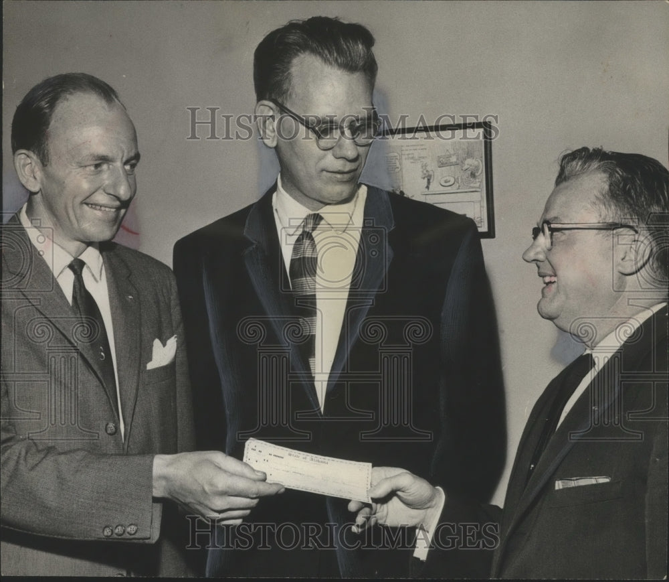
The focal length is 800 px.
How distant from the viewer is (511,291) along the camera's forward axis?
7.93ft

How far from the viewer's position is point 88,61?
250 centimetres

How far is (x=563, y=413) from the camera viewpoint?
2320 millimetres

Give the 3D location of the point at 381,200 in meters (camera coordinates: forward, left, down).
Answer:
(2.45, -0.14, -0.28)

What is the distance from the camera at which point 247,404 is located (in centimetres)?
240

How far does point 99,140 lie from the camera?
94.5 inches

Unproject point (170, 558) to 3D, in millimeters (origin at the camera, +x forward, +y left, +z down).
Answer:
(2396, 489, 799)

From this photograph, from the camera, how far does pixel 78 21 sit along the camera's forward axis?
2.55 meters

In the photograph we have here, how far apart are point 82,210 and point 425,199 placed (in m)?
1.03

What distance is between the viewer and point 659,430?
226cm

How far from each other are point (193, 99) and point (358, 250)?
70 cm

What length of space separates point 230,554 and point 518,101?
1615 mm

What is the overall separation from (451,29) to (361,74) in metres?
0.33

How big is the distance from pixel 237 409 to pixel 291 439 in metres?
0.19

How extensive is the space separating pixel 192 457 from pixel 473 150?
1.24 m

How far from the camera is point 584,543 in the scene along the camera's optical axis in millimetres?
2203

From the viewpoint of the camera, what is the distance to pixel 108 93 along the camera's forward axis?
2461mm

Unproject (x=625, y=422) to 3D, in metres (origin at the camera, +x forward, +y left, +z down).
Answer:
(2.28, -0.83, 0.37)
